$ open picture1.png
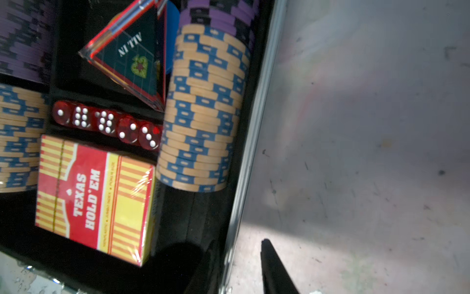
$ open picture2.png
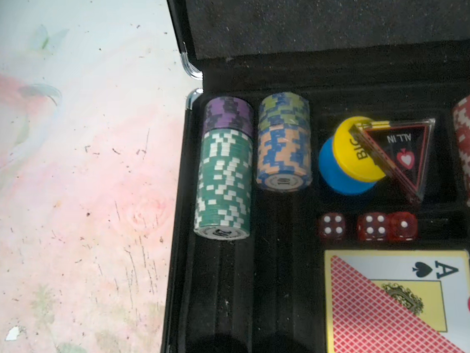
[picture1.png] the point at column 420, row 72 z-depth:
4 inches
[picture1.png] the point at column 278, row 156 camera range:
4 inches
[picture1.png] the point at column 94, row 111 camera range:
5 inches
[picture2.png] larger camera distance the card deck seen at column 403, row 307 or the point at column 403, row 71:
the point at column 403, row 71
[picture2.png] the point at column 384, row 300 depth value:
6 inches
